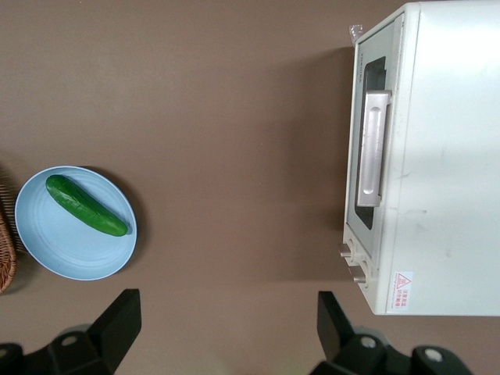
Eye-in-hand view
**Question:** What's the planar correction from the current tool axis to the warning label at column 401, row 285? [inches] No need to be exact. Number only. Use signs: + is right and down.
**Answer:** (+8, +4)

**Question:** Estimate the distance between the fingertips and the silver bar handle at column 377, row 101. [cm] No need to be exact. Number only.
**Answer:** 27

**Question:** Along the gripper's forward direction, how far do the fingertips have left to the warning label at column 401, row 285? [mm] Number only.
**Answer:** 202

